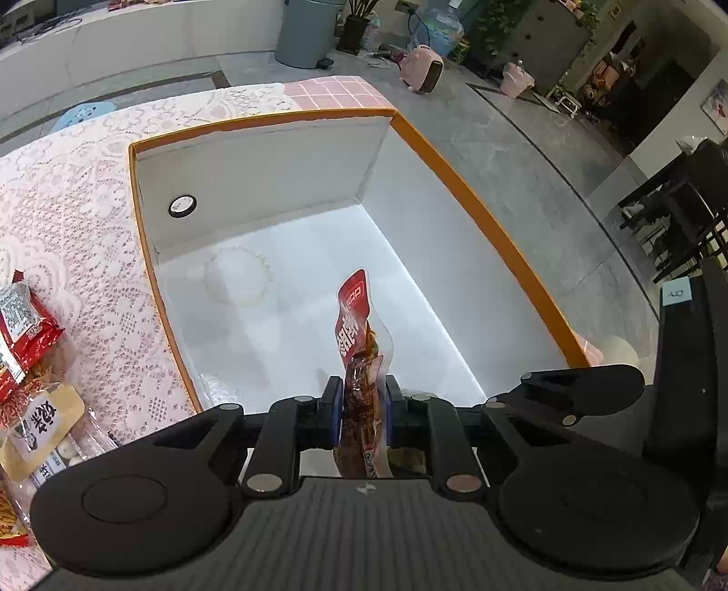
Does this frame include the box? yes
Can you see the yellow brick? no
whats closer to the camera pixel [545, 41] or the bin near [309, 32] the bin near [309, 32]
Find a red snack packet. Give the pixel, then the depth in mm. [357, 336], 140 millimeters
